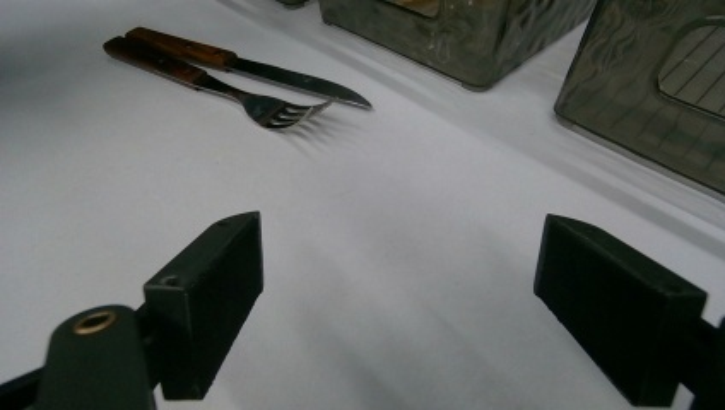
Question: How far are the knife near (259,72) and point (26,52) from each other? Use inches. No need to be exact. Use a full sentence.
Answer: From the knife near (259,72) to point (26,52) it is 8 inches.

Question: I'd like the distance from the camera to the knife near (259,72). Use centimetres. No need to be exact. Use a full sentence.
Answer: The depth of the knife near (259,72) is 24 centimetres.

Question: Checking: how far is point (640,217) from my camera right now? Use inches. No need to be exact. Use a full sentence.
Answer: The estimated depth of point (640,217) from the camera is 6 inches.

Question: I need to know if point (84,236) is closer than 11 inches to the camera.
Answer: yes

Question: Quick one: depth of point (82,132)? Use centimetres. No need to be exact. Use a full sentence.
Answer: From the viewpoint of this photo, point (82,132) is 22 centimetres away.

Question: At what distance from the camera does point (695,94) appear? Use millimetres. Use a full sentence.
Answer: The camera sees point (695,94) at a depth of 142 millimetres.

